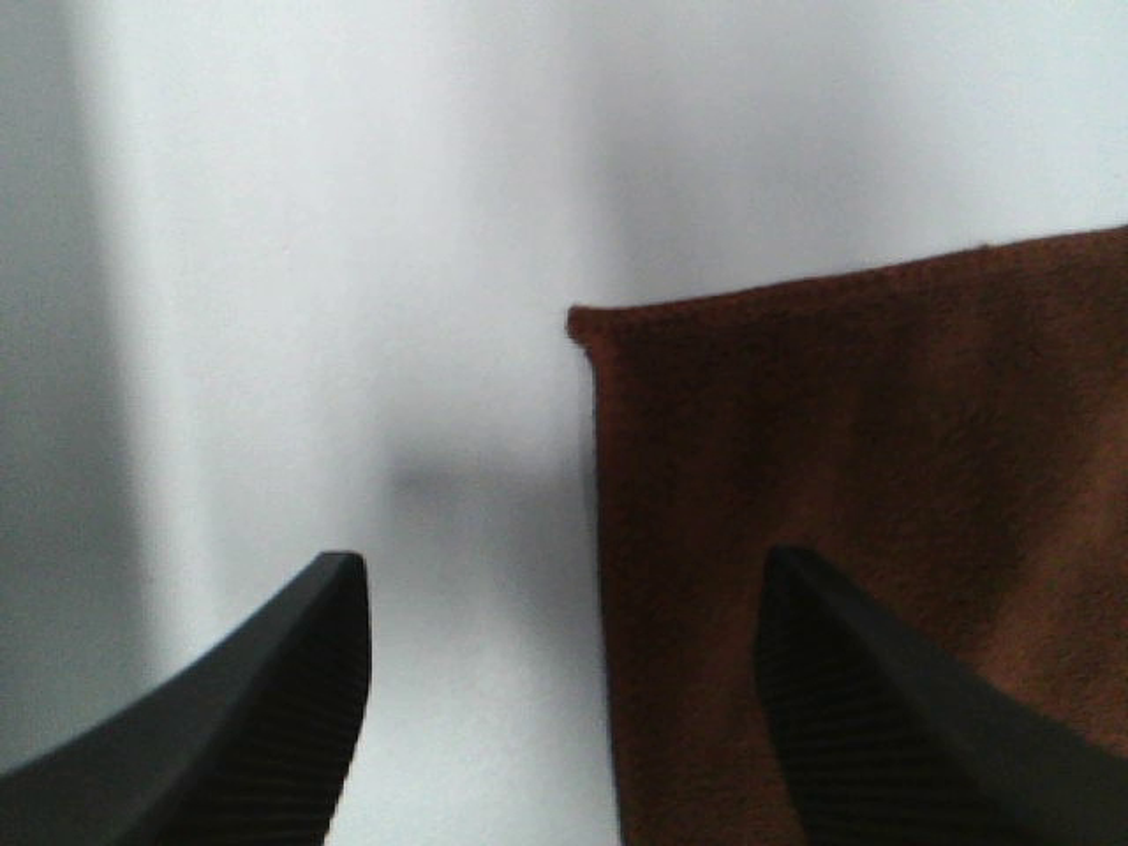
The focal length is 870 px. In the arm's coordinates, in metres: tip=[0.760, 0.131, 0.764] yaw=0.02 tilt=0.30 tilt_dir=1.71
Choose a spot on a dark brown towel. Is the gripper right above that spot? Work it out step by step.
Dark brown towel: at (913, 422)
Going straight down, the gripper lands at: (563, 549)
Gap right in the image ≈ 0.060 m
Gap up in the image ≈ 0.024 m
Image right, in the arm's axes = (cos(yaw), sin(yaw)) = (cos(0.02), sin(0.02)) = (1.000, 0.020)
Image up, in the arm's axes = (-sin(yaw), cos(yaw)) = (-0.020, 1.000)
Move = gap right × image right + gap up × image up = 0.060 × (1.000, 0.020) + 0.024 × (-0.020, 1.000) = (0.060, 0.025) m
Goal = tip + move = (0.760, 0.131) + (0.060, 0.025) = (0.820, 0.156) m
Length of the move = √(0.060² + 0.025²) = 0.065 m
Lined up (within 0.02 m)? 0.065 ≥ 0.02, so no
